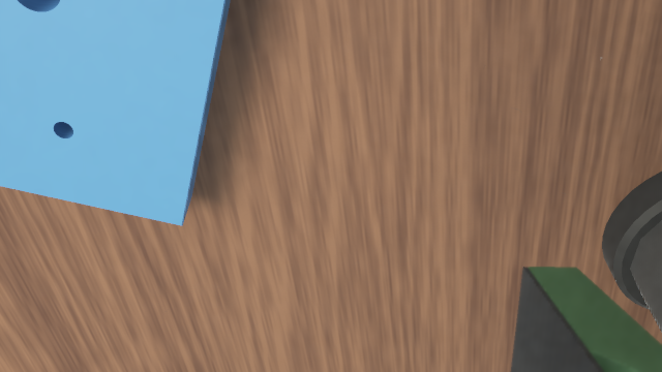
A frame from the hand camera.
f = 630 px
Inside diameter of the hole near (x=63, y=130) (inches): 0.3
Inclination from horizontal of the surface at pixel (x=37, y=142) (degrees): 0
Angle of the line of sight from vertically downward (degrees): 35
